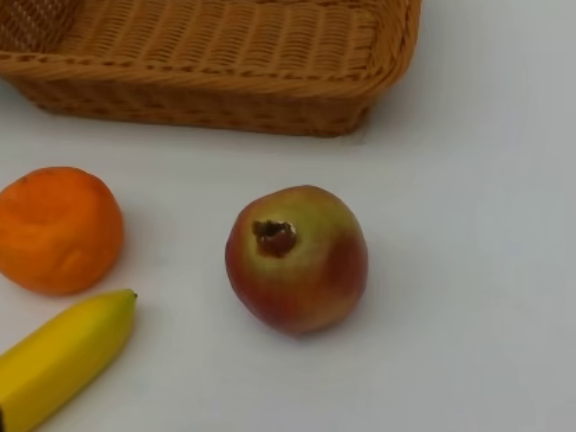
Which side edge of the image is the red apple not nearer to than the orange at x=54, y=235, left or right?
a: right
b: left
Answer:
b
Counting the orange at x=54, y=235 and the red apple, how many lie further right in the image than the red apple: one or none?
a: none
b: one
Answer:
a
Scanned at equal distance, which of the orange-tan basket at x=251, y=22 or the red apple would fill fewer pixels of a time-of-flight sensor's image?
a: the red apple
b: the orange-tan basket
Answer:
a
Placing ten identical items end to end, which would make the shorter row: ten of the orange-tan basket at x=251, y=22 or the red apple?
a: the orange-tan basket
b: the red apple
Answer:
b
